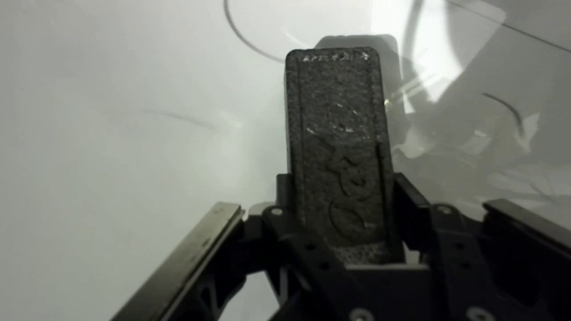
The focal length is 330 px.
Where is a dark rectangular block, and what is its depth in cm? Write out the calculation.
Position in the image: (339, 129)
Edges: (288, 163), (390, 150)
Span in the image = sqrt((390 - 288)**2 + (163 - 150)**2) = 103 px
Actual span ~ 5.0 cm
Distance from the camera = focal length * actual span / span in the image = 330 * 5.0 / 103 = 16.0 cm
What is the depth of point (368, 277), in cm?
9.3
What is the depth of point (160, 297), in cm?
8.2
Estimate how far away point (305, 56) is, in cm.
17.1
